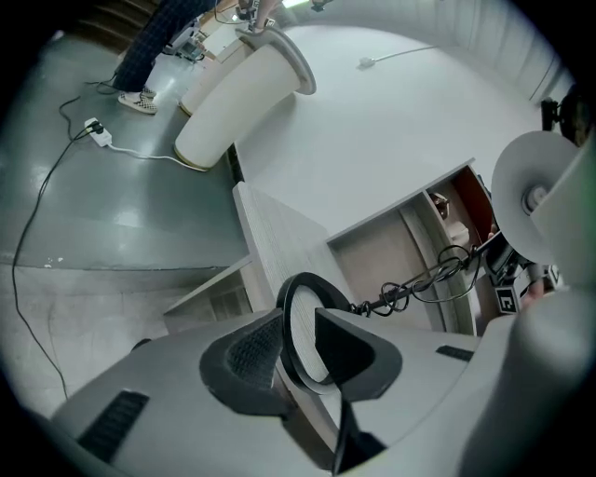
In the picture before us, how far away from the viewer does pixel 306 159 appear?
0.68 metres

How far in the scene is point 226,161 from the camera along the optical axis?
3.138 feet

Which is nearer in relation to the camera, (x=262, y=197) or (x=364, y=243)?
(x=262, y=197)

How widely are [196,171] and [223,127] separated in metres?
0.29

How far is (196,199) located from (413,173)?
38.86 inches

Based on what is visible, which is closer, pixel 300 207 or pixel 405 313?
pixel 405 313

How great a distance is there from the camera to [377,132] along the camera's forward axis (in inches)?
20.68

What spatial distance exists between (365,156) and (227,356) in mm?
746

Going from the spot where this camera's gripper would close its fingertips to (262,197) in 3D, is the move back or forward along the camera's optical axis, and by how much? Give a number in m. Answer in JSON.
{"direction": "forward", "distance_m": 0.096}

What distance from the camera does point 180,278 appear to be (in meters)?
0.45

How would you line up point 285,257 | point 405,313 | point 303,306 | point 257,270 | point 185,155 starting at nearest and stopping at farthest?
point 257,270 < point 303,306 < point 285,257 < point 405,313 < point 185,155

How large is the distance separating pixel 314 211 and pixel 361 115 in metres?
0.58

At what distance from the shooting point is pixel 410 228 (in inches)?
16.61

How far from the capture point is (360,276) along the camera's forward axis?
50.8cm

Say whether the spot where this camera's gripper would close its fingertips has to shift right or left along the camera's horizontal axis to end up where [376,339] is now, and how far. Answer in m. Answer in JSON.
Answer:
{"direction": "right", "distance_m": 0.032}

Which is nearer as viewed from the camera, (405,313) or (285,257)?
(285,257)

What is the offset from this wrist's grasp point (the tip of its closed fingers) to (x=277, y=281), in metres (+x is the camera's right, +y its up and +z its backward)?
(-0.030, 0.007, -0.041)

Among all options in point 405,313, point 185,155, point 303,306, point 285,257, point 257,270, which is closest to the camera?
point 257,270

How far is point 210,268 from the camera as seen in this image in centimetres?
51.8

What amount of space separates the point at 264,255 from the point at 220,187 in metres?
0.84

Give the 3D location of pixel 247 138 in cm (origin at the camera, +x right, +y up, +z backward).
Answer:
(-39.6, 79.6, -93.2)

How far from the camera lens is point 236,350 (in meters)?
0.06

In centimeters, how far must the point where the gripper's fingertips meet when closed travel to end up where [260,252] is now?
7.4

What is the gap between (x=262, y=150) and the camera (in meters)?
0.84

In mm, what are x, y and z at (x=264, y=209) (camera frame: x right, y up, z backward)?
(-48, 44, -197)

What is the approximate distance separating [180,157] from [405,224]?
108.4cm

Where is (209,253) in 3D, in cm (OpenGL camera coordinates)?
(-37.9, -6.2, -54.4)
